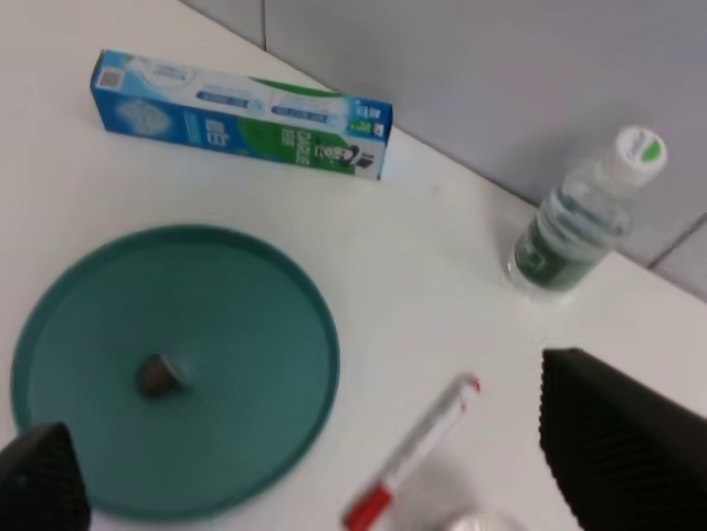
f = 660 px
Point to a plate, then give the depth in inches.
(249,333), 18.8 inches
dist the point at (119,409) to the point at (662,80) (inches)?
It comes to 15.8 inches.
